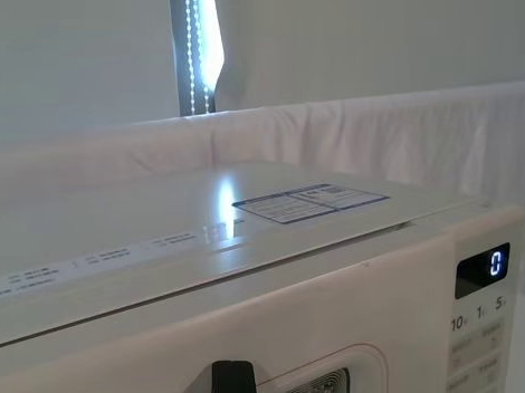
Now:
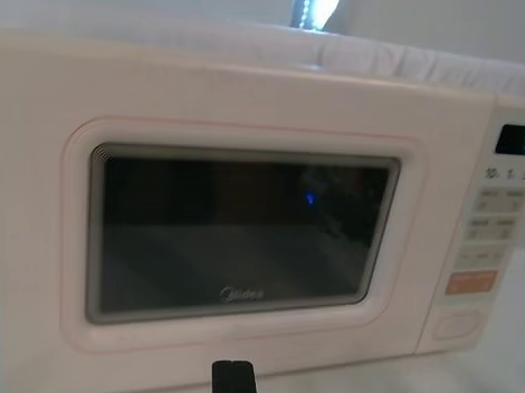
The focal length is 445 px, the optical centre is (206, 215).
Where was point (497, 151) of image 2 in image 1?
[458, 296]
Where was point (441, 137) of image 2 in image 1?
[384, 316]
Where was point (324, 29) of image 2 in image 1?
[216, 93]
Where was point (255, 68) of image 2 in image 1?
[51, 371]
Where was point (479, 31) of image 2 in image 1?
[378, 57]
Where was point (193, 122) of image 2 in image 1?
out of view
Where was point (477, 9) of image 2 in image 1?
[369, 36]
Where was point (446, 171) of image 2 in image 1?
[401, 350]
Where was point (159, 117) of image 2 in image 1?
out of view
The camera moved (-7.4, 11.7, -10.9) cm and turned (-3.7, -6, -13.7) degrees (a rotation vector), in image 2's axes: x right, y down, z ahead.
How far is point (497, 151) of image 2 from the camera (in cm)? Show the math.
Match in image 1: (458, 296)
Lens distortion: small
With the camera's turn undone = (458, 296) rotated by (3.7, 6, 13.7) degrees = (494, 337)
Parallax in y = 337 - 151 = 186 px
Pixels from centre = 337 - 215 = 122 px
Depth = (focal length * move down - pixels from centre * move ahead) / parallax = (445 * 11.7 - 122 * (-10.9)) / 186 = (5206.5 - (-1329.8)) / 186 = 6536.3 / 186 = 35.1 cm
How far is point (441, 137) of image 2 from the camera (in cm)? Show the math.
Match in image 1: (384, 316)
Lens distortion: small
With the camera's turn undone = (384, 316) rotated by (3.7, 6, 13.7) degrees = (410, 336)
Parallax in y = 336 - 137 = 199 px
Pixels from centre = 336 - 215 = 121 px
Depth = (focal length * move down - pixels from centre * move ahead) / parallax = (445 * 11.7 - 121 * (-10.9)) / 199 = (5206.5 - (-1318.9)) / 199 = 6525.4 / 199 = 32.8 cm
